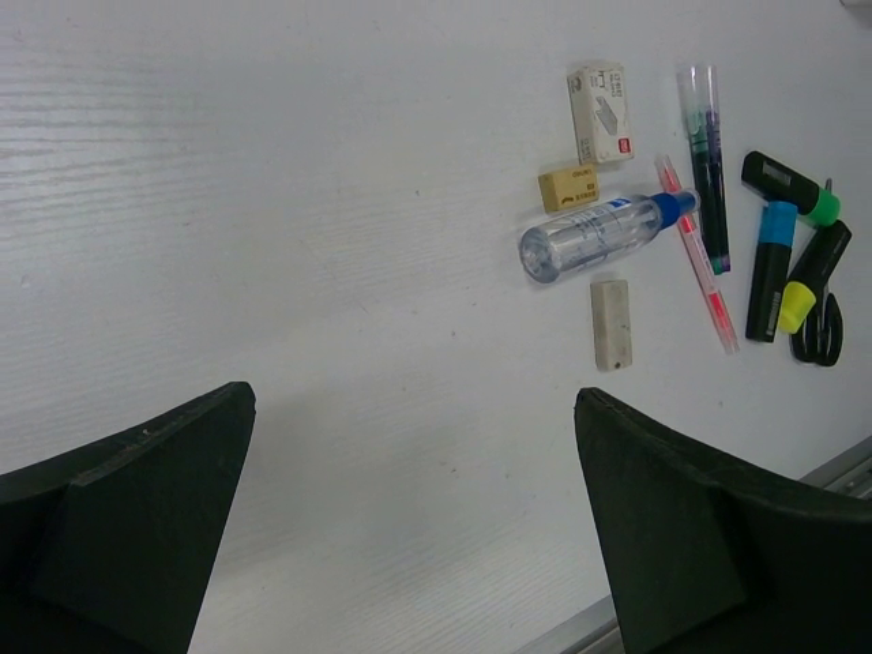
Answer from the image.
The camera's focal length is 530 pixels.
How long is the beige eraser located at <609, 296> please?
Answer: 5.4 cm
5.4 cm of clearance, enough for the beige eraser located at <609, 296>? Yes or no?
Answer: yes
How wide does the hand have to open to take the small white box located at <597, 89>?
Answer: 3.3 cm
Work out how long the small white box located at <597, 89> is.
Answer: 5.7 cm
